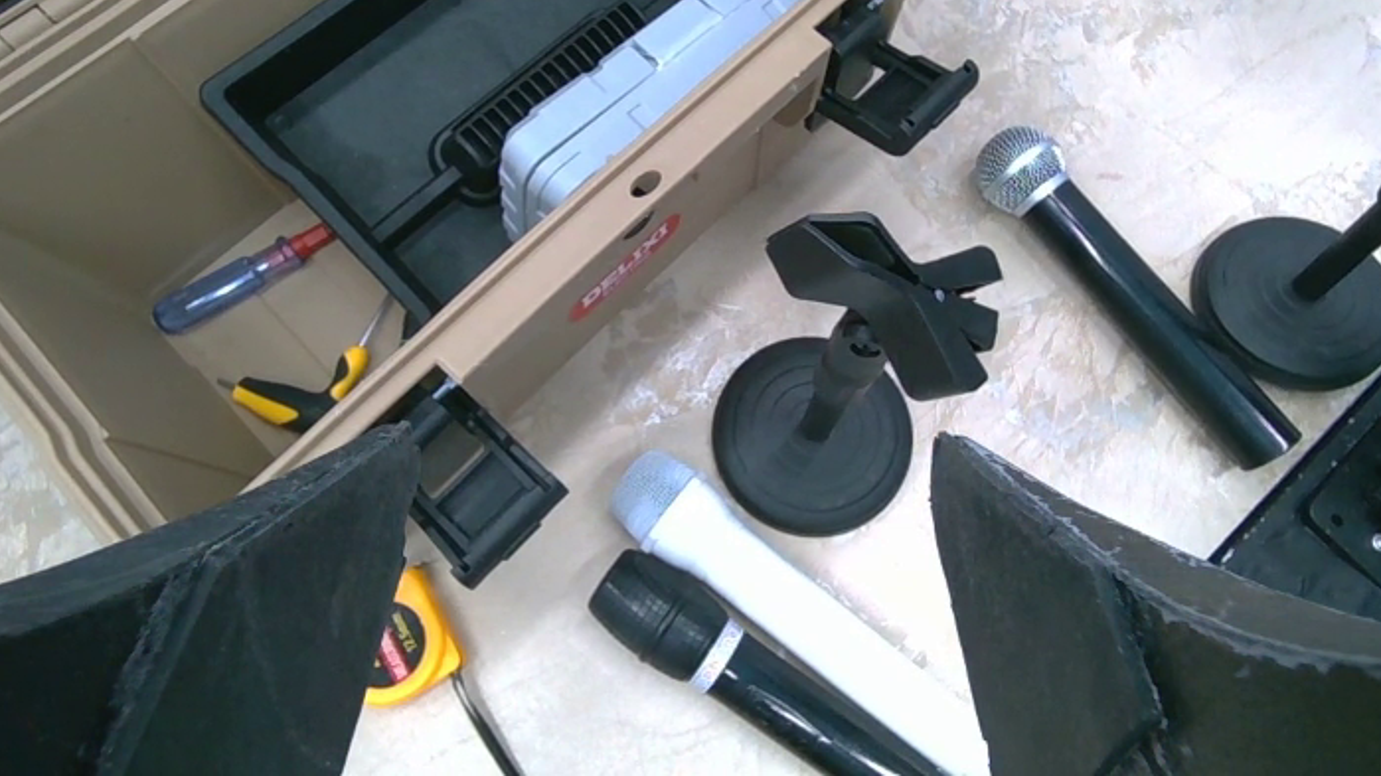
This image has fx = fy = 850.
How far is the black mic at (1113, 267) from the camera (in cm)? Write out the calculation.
True span ≈ 22.8 cm
Edge pixels: (991, 140), (1287, 447)
Span in the image = sqrt((1287 - 991)^2 + (447 - 140)^2) = 426 px
Depth = focal length * true span / span in the image = 850 * 22.8 / 426 = 45.5 cm
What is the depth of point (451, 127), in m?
0.462
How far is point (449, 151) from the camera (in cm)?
45.9
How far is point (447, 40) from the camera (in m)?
0.475
